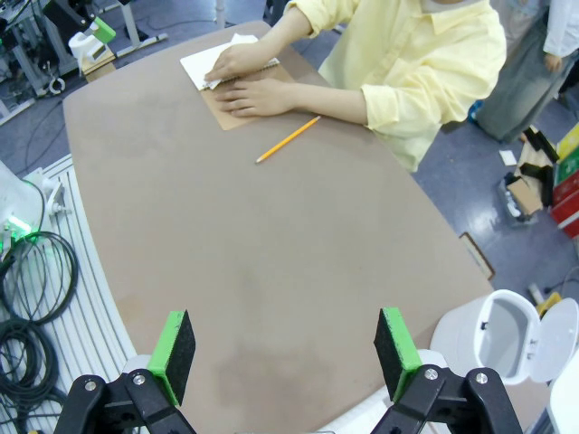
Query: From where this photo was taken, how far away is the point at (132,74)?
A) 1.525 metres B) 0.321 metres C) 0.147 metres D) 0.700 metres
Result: D
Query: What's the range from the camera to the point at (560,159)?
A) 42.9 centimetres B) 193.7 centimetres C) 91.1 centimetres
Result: B
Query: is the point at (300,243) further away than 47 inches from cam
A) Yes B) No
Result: B
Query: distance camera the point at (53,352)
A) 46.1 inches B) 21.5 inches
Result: B
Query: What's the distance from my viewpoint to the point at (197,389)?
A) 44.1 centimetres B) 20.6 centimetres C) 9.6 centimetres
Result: A
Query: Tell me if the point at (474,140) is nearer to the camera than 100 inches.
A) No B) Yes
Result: B
